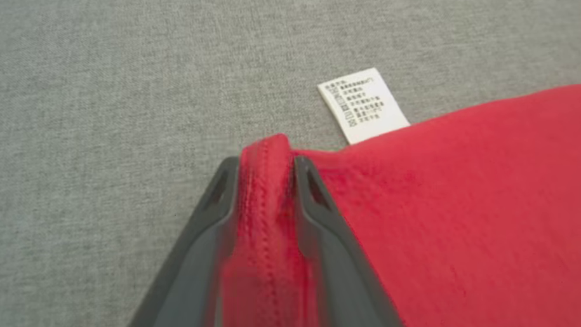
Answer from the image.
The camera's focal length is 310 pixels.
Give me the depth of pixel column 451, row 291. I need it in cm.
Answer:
approximately 9.8 cm
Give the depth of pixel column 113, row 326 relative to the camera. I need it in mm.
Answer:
approximately 87 mm
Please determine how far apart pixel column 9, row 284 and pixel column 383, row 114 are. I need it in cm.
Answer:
approximately 13.9 cm
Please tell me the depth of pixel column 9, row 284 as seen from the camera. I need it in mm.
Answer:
approximately 87 mm
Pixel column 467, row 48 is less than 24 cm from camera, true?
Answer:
yes
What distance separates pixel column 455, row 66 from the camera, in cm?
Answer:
approximately 13.2 cm
